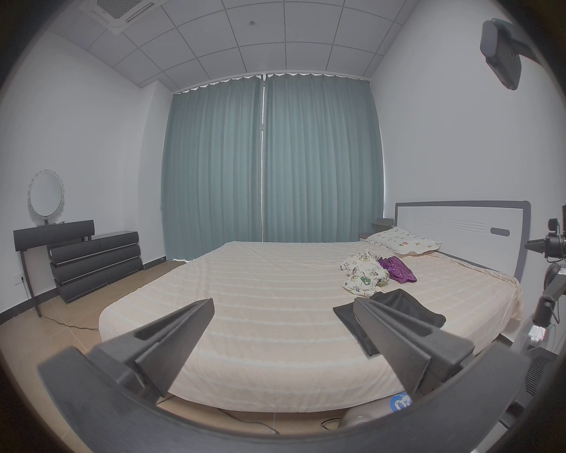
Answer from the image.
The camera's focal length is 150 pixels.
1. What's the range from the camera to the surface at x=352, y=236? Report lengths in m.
1.986 metres.
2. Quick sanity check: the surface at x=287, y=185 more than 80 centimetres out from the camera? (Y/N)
Y.
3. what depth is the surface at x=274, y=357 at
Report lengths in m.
0.309 metres.
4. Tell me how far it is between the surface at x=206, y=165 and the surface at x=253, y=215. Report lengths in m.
0.998 metres.
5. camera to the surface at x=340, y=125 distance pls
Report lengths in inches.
71.4 inches.
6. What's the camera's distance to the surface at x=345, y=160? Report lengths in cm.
186.9 centimetres.
